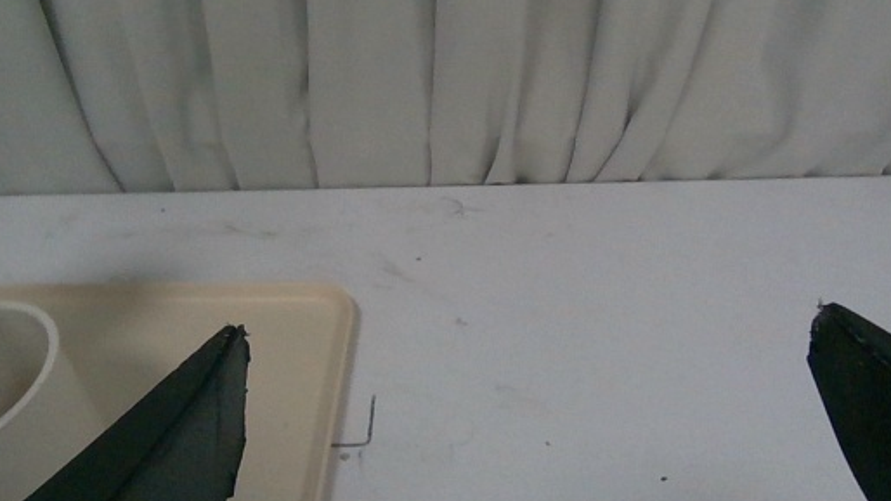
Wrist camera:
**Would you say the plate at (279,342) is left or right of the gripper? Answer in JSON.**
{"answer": "left"}

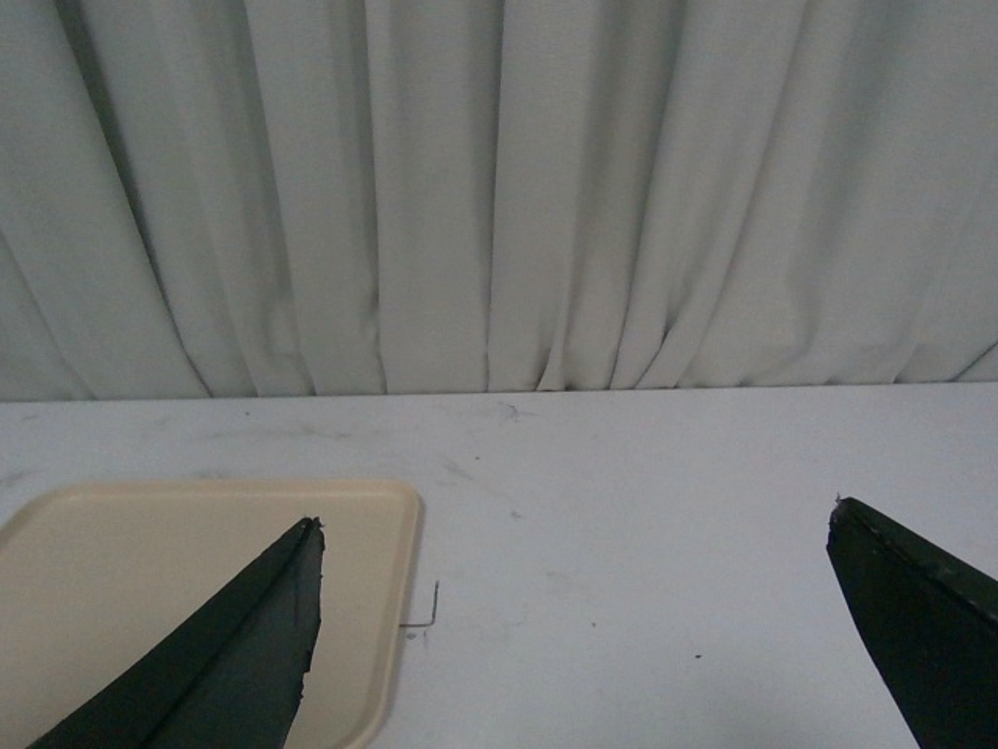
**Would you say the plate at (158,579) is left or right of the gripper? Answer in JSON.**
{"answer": "left"}

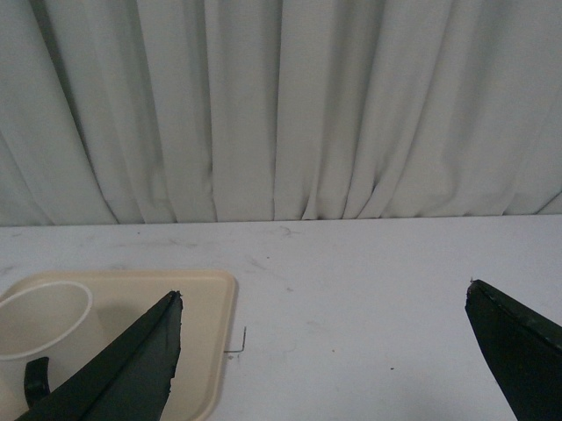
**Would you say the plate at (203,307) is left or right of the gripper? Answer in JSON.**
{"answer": "left"}

